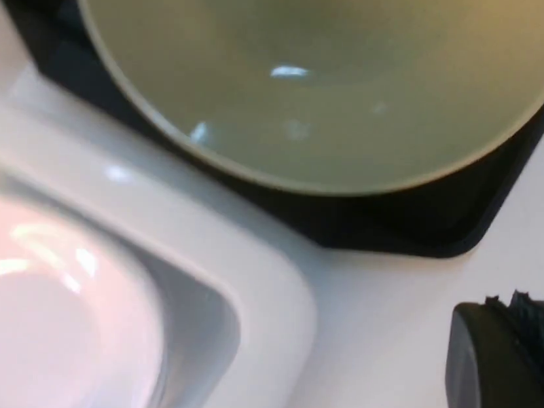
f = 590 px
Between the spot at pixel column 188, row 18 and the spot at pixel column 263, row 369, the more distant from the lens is the spot at pixel column 188, row 18.
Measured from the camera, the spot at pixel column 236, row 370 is 18 cm away.
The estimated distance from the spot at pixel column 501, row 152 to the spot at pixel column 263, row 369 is 20 cm.
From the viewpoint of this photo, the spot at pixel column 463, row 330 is 11 cm away.
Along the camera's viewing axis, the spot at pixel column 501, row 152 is 32 cm out.
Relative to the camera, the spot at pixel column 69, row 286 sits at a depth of 24 cm.
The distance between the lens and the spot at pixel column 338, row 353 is 31 cm.
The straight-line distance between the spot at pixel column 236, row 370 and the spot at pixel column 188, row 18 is 19 cm.
